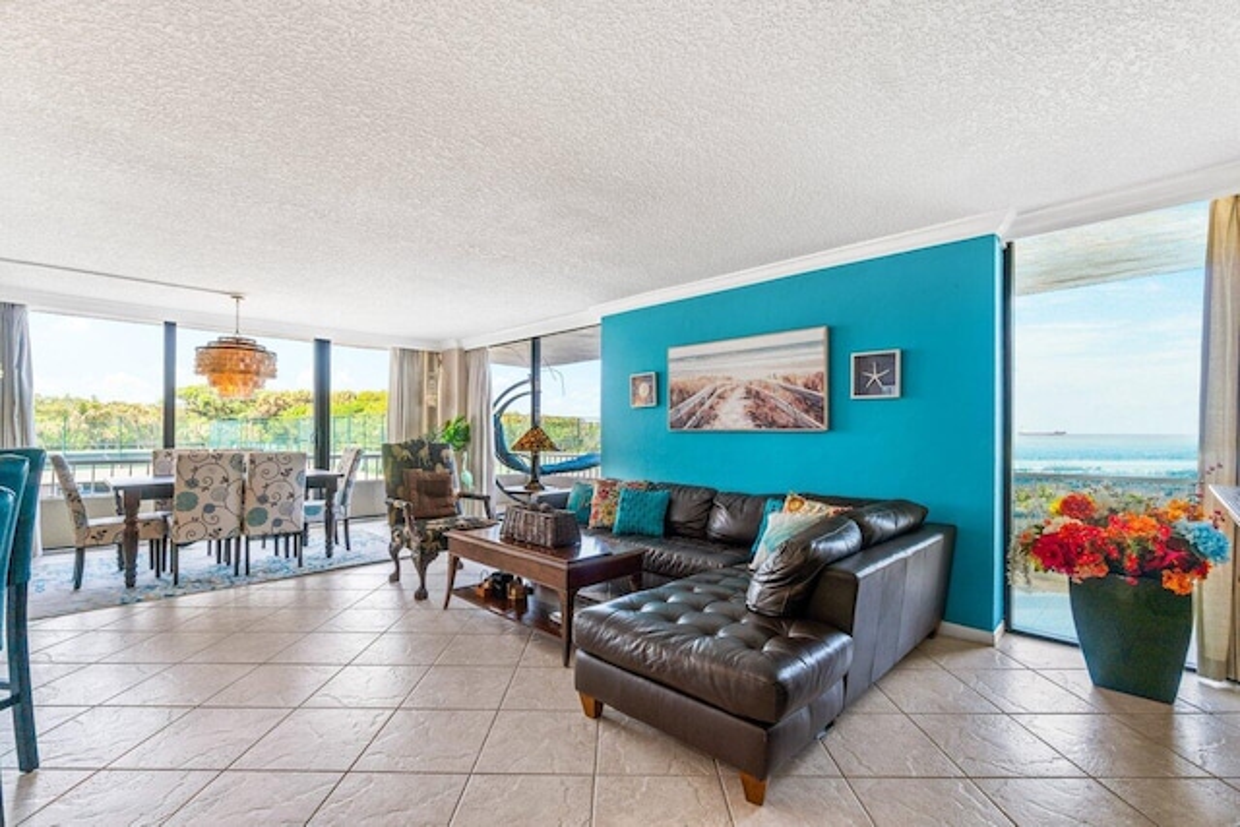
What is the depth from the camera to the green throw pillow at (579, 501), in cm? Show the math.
Edge pixels: (586, 481), (579, 524)
True size across the view ≈ 36.6 cm
Apparent size = √((586 - 579)² + (524 - 481)²) = 44 px
Focal length ≈ 540 px
Depth = focal length · true size / apparent size = 540 · 36.6 / 44 = 449.2 cm
